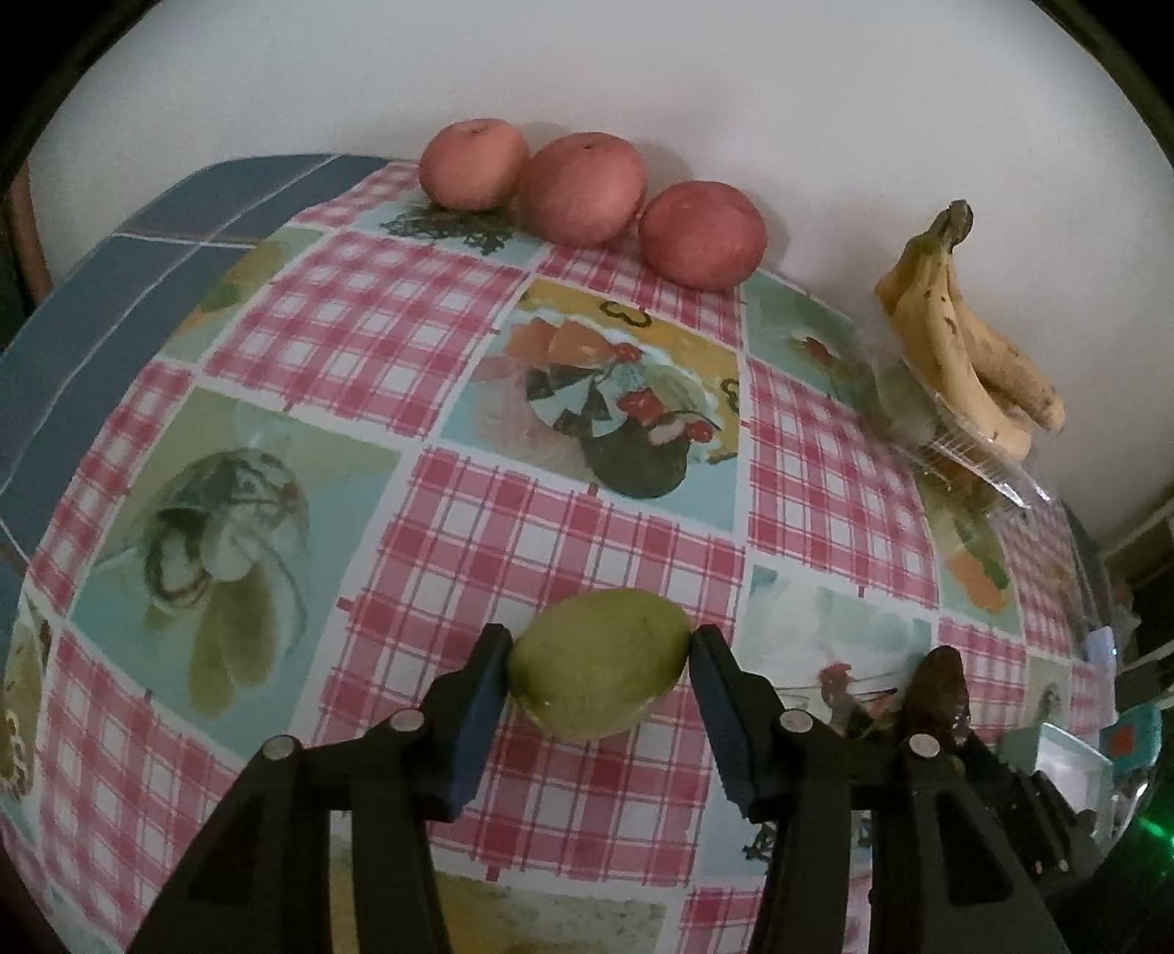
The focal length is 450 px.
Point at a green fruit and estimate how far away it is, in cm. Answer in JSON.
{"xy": [593, 664], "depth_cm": 9.8}
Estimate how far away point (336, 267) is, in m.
0.181
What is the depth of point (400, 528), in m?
0.137
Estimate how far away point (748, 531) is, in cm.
17.0
